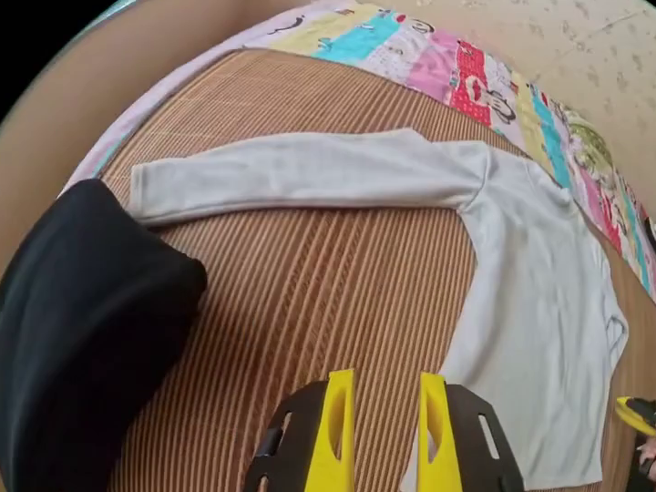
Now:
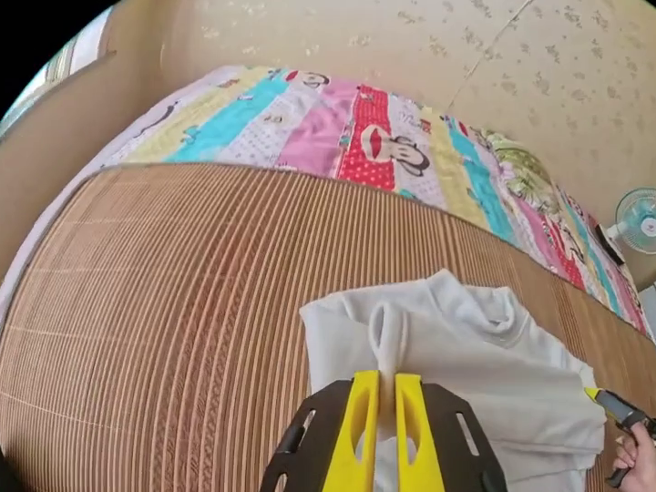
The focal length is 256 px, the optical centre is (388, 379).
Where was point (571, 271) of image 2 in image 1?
[614, 236]
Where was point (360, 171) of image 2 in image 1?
[466, 107]
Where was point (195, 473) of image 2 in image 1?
[344, 245]
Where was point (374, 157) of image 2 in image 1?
[476, 100]
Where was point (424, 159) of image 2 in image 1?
[511, 113]
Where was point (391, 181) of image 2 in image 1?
[488, 120]
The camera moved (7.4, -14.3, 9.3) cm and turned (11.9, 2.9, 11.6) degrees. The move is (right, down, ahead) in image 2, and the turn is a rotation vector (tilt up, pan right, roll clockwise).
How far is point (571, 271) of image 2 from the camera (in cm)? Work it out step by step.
In image 1: (614, 236)
Lens distortion: too large to triangulate
Estimated depth ≈ 51.7 cm
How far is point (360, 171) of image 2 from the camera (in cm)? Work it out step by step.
In image 1: (466, 107)
Lens distortion: too large to triangulate
Estimated depth ≈ 32.3 cm
